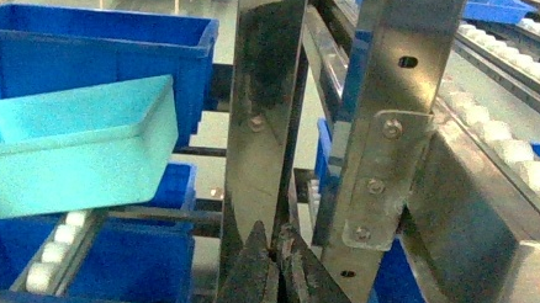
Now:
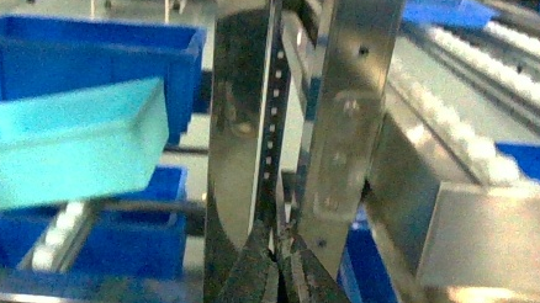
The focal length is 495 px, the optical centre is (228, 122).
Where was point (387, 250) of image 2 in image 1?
[432, 295]
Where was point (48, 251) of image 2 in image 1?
[45, 270]
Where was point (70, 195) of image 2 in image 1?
[71, 205]
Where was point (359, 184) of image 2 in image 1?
[397, 210]
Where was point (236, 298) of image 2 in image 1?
on the gripper
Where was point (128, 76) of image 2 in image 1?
[135, 73]
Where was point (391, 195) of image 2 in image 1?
[440, 232]
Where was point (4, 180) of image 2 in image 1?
[0, 188]
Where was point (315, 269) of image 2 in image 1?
on the gripper
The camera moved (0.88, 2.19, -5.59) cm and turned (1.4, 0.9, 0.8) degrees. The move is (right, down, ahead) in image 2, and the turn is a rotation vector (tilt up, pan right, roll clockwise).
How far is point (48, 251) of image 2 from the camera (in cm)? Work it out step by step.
Same point in image 1: (45, 270)
Lens distortion: small
Without the rotation = (45, 270) rotated by (-1.4, -0.9, -0.8) degrees = (37, 287)
Disparity in y = 287 - 251 = 36 px
Pixels from centre = 287 - 122 = 165 px
Depth = (focal length · move down - pixels from centre · move ahead) / disparity = (495 · 2.19 - 165 · (-5.59)) / 36 = (1084.05 - (-922.35)) / 36 = 2006.4 / 36 = 55.7 cm
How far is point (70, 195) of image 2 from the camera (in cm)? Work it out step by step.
Same point in image 1: (71, 205)
Lens distortion: small
Without the rotation = (71, 205) rotated by (-1.4, -0.9, -0.8) degrees = (63, 220)
Disparity in y = 220 - 195 = 25 px
Pixels from centre = 220 - 122 = 98 px
Depth = (focal length · move down - pixels from centre · move ahead) / disparity = (495 · 2.19 - 98 · (-5.59)) / 25 = (1084.05 - (-547.82)) / 25 = 1631.87 / 25 = 65.3 cm
